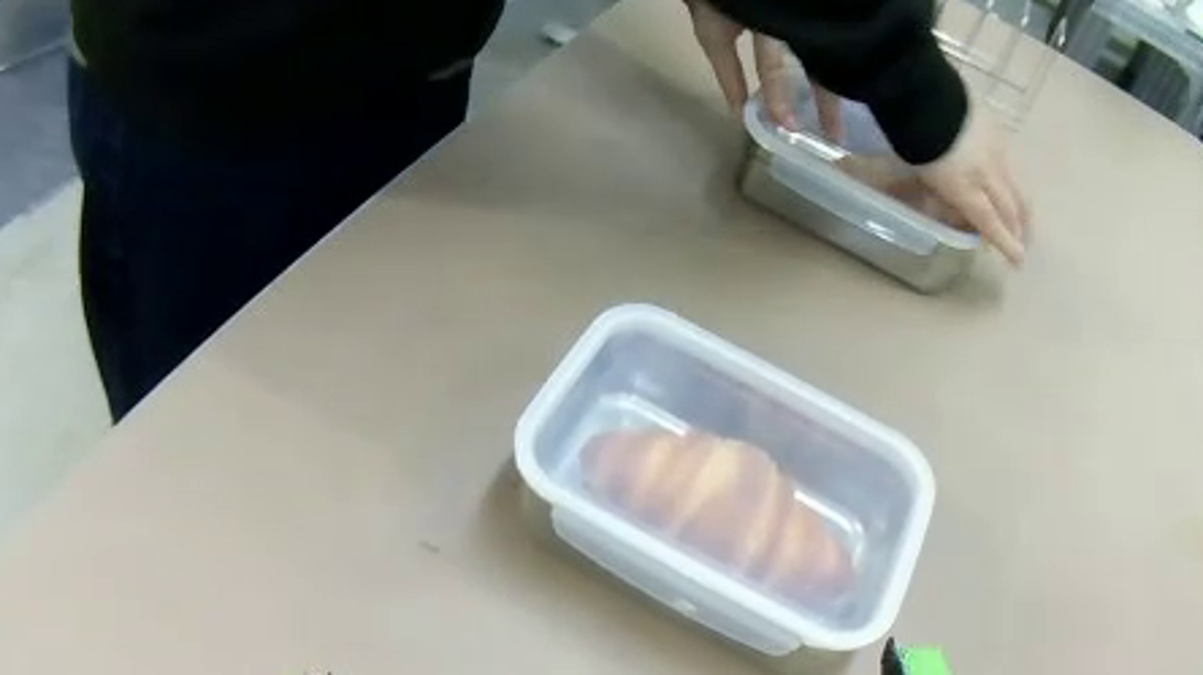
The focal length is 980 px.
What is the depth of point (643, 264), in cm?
60.7
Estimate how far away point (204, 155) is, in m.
0.610
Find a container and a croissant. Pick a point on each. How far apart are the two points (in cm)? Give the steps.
Container: at (648, 380), depth: about 50.6 cm
Croissant: at (708, 492), depth: about 46.0 cm
Gap in the image plane: about 5.9 cm
Depth gap = 50.6 - 46.0 = 4.6 cm
Straight-line distance = sqrt(gap in the image plane^2 + depth gap^2) = sqrt(5.9^2 + 4.6^2) = 7.5 cm
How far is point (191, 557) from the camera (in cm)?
42.9
